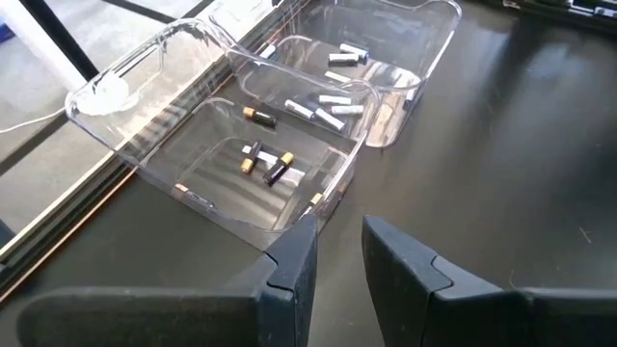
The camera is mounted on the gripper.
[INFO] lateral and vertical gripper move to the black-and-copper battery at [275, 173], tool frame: Left 5 centimetres, then down 6 centimetres
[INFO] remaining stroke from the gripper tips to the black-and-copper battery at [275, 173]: 24 centimetres
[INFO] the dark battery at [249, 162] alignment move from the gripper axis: Left 8 centimetres, then down 5 centimetres
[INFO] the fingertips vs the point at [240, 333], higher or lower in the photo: Higher
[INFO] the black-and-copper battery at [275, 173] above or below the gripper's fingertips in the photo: Above
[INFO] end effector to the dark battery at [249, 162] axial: 25 centimetres
